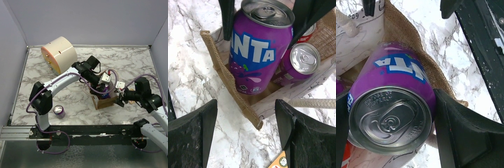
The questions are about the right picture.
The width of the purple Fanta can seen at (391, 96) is 5.9 cm.
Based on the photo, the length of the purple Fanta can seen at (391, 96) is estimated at 9.7 cm.
